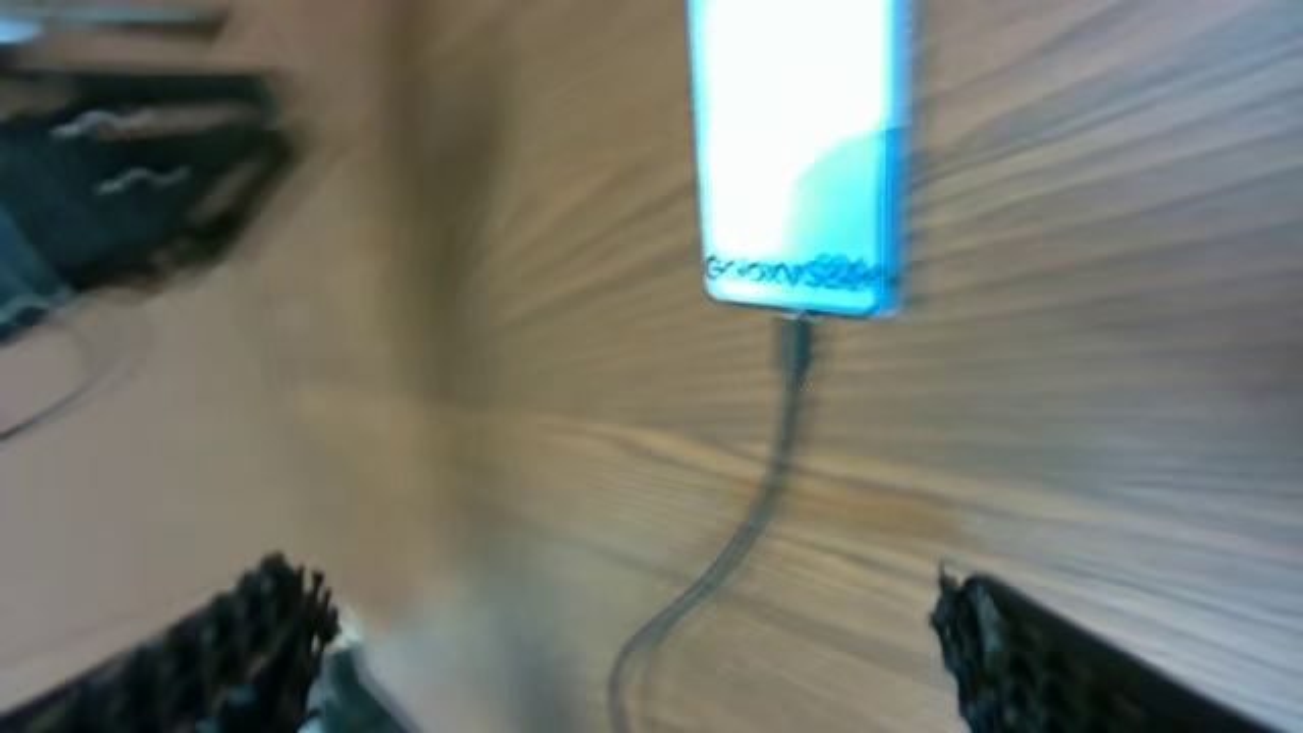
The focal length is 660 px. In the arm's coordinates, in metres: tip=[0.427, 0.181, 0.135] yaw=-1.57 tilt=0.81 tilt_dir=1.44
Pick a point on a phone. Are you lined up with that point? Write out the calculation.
Phone: pixel (799, 62)
Going straight down, the gripper lands at: (1008, 374)
Gap right in the image ≈ -0.073 m
Gap up in the image ≈ 0.086 m
Image right, in the arm's axes = (cos(yaw), sin(yaw)) = (cos(-1.57), sin(-1.57)) = (0.001, -1.000)
Image up, in the arm's axes = (-sin(yaw), cos(yaw)) = (1.000, 0.001)
Move = gap right · image right + gap up · image up = -0.073 · (0.001, -1.000) + 0.086 · (1.000, 0.001) = (0.086, 0.073) m
Target = tip + move = (0.427, 0.181) + (0.086, 0.073) = (0.513, 0.254) m
Distance to move = √(0.086² + 0.073²) = 0.113 m
Lined up (within 0.02 m)? 0.113 ≥ 0.02, so no
